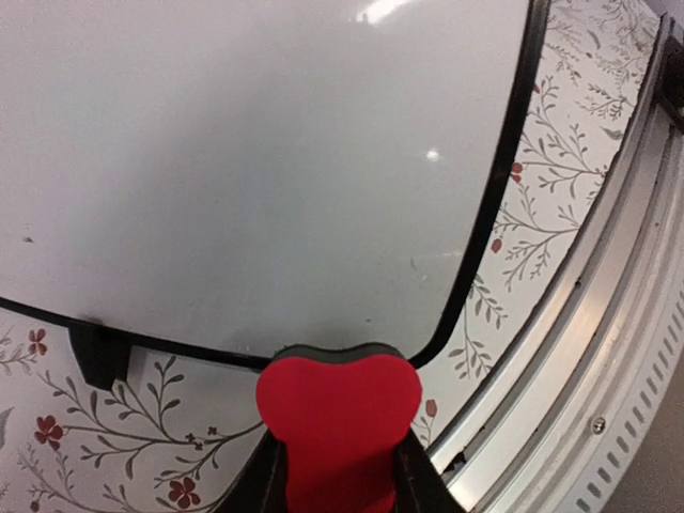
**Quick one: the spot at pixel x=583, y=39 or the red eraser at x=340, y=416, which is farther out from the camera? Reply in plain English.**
Between the red eraser at x=340, y=416 and the spot at pixel x=583, y=39, the object deeper in the scene is the spot at pixel x=583, y=39.

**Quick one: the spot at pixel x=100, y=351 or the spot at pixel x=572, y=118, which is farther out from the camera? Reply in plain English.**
Between the spot at pixel x=572, y=118 and the spot at pixel x=100, y=351, the object deeper in the scene is the spot at pixel x=572, y=118.

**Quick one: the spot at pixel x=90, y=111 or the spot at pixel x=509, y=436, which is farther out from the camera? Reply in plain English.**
Between the spot at pixel x=509, y=436 and the spot at pixel x=90, y=111, the object deeper in the scene is the spot at pixel x=509, y=436.

